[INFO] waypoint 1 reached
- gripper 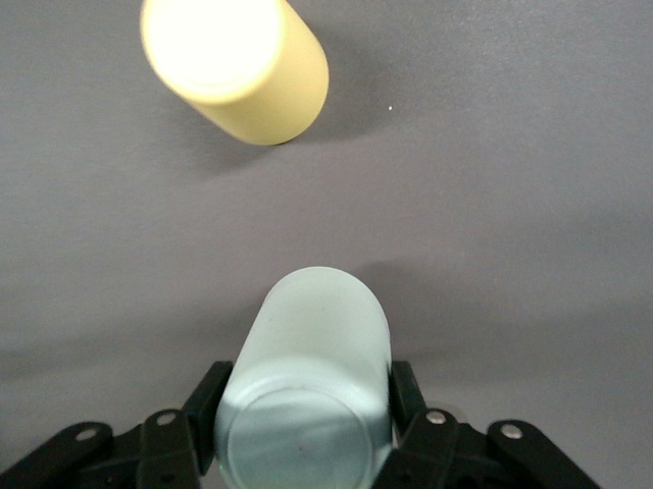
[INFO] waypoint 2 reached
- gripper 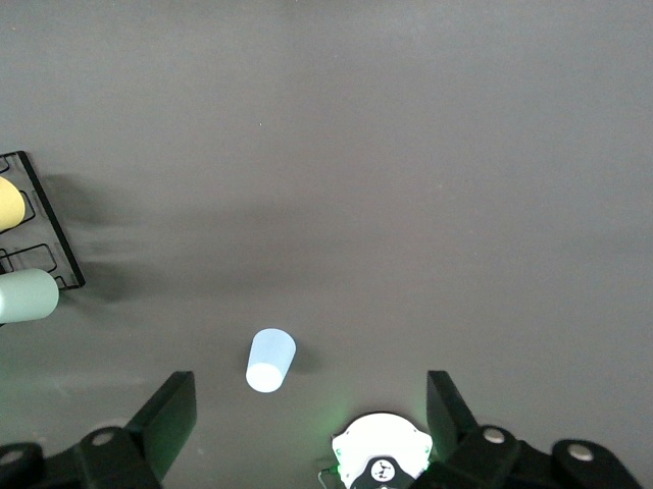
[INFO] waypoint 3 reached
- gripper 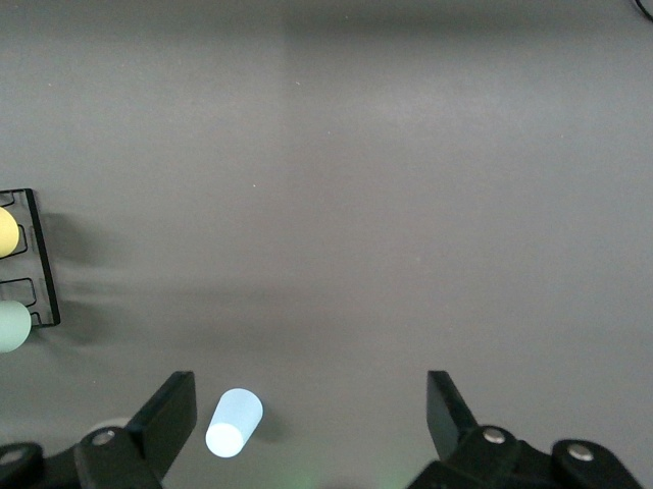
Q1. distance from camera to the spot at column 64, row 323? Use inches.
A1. 25.8 inches

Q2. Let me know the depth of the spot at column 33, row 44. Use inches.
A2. 22.5 inches

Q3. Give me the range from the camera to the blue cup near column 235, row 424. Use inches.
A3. 22.7 inches

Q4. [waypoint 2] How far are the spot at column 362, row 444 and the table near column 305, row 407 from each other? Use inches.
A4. 4.9 inches

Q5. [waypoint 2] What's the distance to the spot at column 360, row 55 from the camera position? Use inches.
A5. 19.9 inches

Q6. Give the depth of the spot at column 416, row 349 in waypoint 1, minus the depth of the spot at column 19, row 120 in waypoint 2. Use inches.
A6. -12.1 inches

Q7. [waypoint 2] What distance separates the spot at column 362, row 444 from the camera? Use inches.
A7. 27.2 inches

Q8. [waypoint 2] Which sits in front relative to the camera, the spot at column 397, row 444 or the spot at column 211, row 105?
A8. The spot at column 211, row 105

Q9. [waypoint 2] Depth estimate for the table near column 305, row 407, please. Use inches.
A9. 29.2 inches

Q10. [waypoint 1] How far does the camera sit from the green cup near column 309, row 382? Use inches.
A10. 4.6 inches

